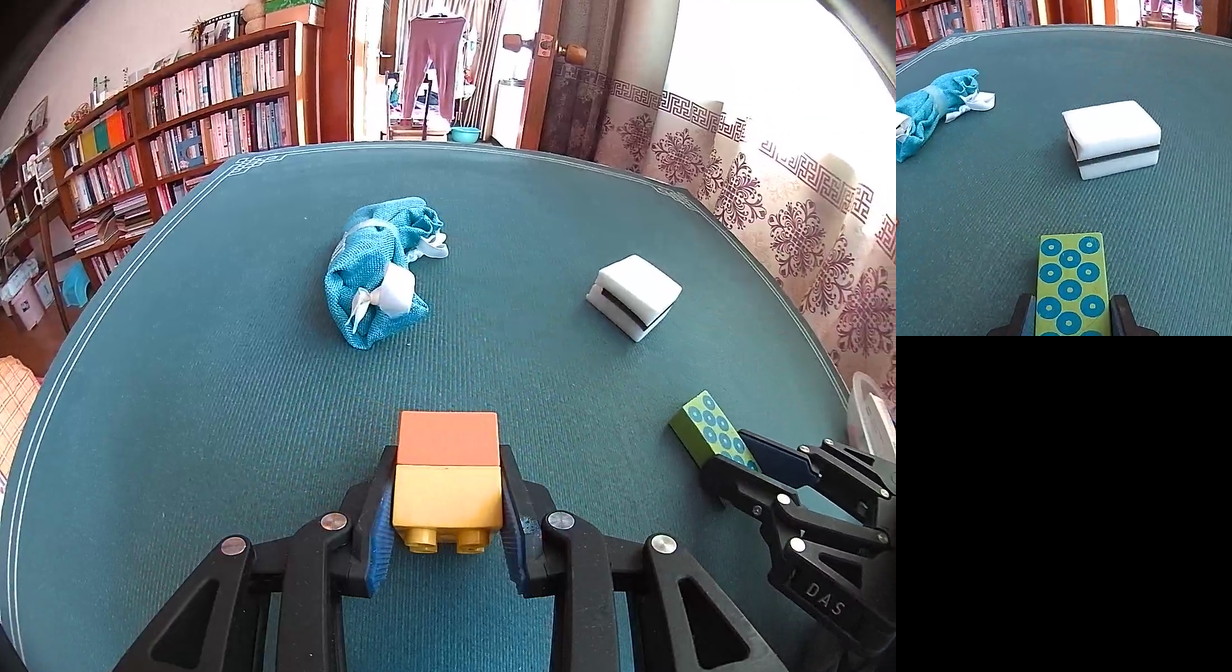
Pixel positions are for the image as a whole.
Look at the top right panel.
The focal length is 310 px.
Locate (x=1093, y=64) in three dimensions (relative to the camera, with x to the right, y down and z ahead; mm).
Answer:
(33, -120, 340)

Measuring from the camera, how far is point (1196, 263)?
13.4 centimetres

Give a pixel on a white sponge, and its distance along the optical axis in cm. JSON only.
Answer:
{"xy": [1112, 137], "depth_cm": 17.5}

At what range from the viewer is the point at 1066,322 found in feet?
0.345

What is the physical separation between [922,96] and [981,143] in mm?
69

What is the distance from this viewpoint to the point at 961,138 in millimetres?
249

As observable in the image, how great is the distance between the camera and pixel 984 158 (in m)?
0.221

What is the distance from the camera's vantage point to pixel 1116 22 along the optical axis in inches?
96.23

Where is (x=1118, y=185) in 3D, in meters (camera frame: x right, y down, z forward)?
(0.032, 0.010, 0.182)

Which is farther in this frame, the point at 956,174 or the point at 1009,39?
the point at 1009,39

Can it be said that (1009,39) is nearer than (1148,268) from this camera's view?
No

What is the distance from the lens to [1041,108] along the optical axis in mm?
270

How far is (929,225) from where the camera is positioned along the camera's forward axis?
0.575 ft

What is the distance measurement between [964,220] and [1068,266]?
8.0cm

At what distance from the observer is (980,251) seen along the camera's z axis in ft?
0.509

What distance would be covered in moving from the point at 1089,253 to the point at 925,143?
19.2cm

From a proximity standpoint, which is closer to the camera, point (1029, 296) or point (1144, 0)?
point (1029, 296)

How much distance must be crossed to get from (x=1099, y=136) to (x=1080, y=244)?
0.069m
